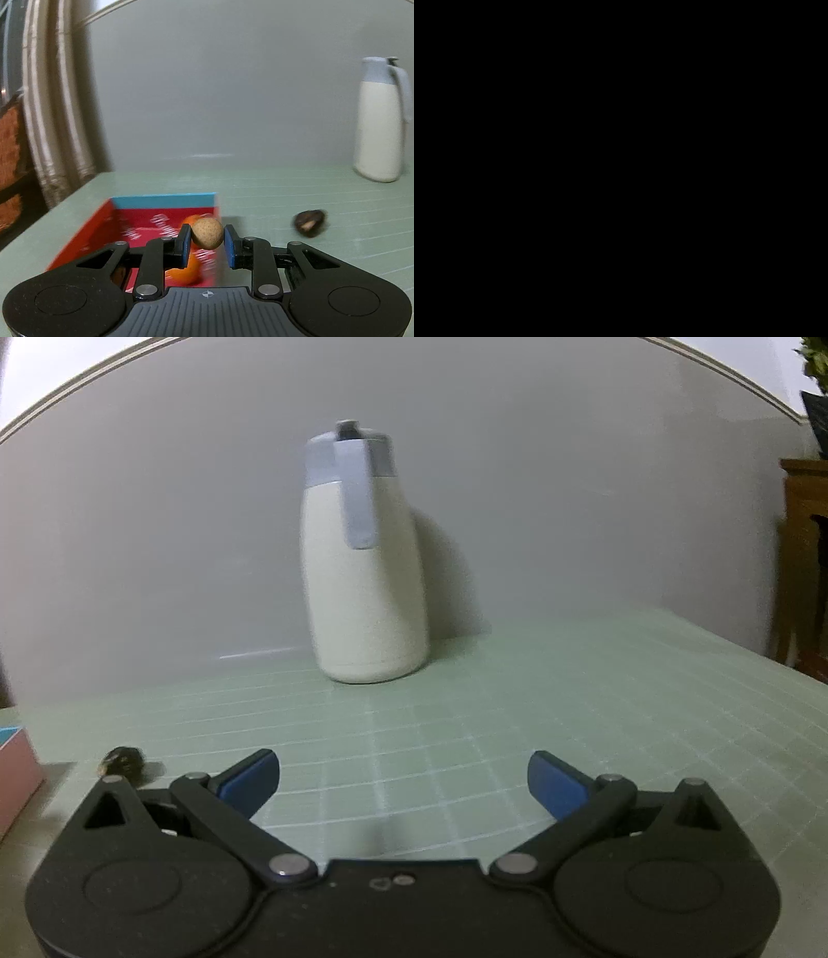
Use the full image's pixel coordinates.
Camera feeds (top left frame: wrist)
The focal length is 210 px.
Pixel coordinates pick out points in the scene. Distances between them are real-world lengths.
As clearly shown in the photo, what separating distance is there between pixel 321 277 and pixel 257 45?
1.667 feet

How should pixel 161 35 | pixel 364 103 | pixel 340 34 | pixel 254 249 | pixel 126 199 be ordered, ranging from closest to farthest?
pixel 254 249, pixel 126 199, pixel 364 103, pixel 340 34, pixel 161 35

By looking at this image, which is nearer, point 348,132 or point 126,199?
point 126,199

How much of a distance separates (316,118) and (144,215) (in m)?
0.44

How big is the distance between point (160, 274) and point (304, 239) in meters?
0.24

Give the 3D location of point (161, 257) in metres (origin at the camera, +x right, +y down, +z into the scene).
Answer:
(-0.019, 0.037, 0.081)

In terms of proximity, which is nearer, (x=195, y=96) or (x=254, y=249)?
(x=254, y=249)

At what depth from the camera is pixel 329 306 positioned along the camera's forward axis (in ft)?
0.14

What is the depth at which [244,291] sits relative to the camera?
0.06 m

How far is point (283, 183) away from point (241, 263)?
0.34 meters

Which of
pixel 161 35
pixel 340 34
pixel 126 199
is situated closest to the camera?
pixel 126 199

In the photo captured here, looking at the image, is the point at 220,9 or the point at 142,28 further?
the point at 142,28

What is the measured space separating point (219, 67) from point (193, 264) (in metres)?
0.45

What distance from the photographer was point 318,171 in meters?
0.44

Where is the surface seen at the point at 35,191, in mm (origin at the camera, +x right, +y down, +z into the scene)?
(-625, 71, 566)

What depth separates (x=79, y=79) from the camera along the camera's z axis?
1.870 feet

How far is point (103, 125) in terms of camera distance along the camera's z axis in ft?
2.03

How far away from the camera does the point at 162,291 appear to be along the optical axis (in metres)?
0.06

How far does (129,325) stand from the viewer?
0.04 meters

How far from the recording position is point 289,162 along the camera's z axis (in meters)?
0.51

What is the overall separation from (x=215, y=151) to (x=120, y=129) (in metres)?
0.30

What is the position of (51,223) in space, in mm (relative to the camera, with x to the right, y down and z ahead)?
(-331, 110, 340)

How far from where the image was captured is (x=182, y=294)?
57 mm
